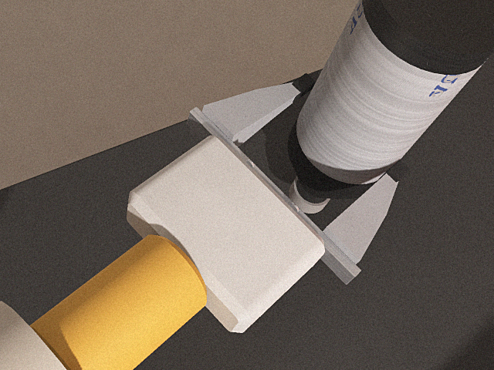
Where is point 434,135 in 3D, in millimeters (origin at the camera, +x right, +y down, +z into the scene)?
(153, -41, 503)

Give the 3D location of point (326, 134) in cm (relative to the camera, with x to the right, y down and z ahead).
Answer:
(4.6, -2.9, 35.4)

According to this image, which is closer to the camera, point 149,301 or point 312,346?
point 149,301

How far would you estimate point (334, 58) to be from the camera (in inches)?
12.98

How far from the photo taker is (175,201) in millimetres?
307

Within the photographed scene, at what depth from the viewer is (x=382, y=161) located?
1.172 ft

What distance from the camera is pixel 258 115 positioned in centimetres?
35.2

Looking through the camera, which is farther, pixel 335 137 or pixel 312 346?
pixel 312 346

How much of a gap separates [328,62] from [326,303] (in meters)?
0.204

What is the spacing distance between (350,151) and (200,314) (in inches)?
7.64

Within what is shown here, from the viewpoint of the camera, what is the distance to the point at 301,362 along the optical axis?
459 millimetres

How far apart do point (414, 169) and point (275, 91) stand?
0.179 m

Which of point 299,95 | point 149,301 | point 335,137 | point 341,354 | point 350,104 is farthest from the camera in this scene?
point 341,354

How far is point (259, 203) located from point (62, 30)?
122.4 centimetres

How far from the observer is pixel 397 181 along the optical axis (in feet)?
1.176

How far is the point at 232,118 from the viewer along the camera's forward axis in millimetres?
344

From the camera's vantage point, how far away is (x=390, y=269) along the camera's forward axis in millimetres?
475
